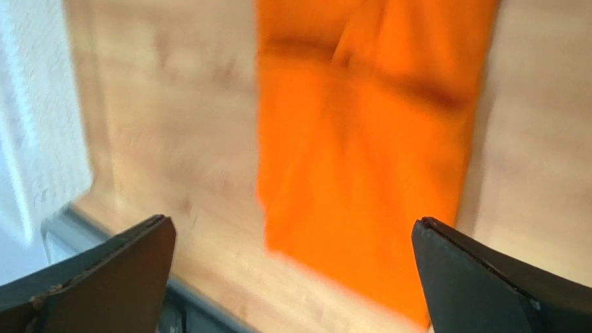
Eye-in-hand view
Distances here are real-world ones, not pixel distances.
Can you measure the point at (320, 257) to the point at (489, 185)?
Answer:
~15.4 centimetres
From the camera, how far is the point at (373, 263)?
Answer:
~31.8 centimetres
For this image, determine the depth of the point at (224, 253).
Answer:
~43.9 centimetres
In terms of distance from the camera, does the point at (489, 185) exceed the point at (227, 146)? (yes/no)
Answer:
no
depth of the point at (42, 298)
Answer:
~7.9 centimetres
